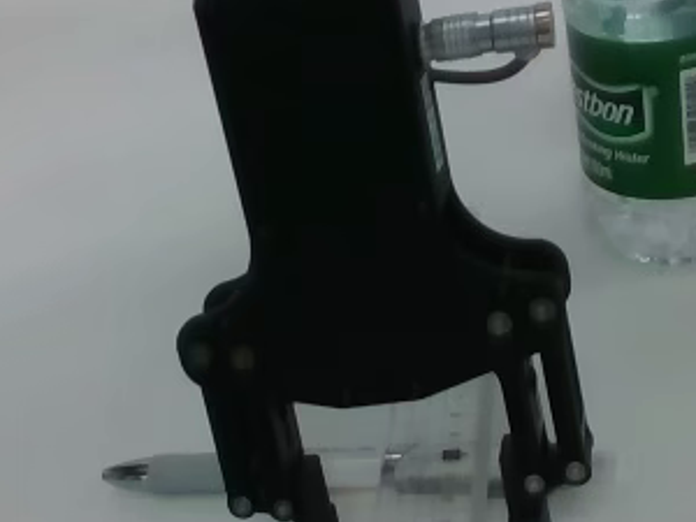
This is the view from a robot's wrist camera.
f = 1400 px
Is pixel (370, 196) in front of pixel (660, 441), as seen from the camera?
Yes.
Is pixel (685, 161) in front of pixel (140, 298), as seen from the camera?
Yes.
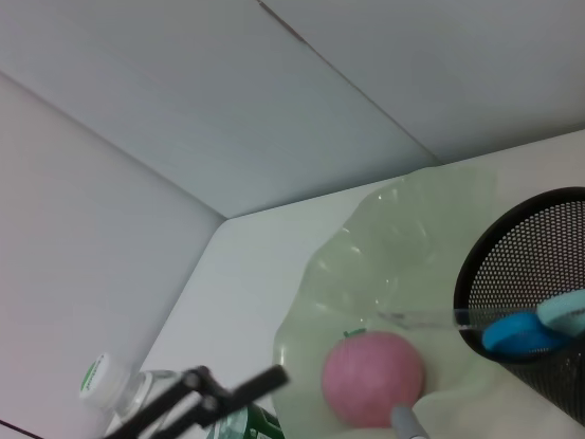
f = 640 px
Is pixel (540, 298) in front of pixel (329, 83), as seen from the camera?
Yes.
Is pixel (524, 162) in front of pixel (314, 112), as seen from the camera?
Yes.
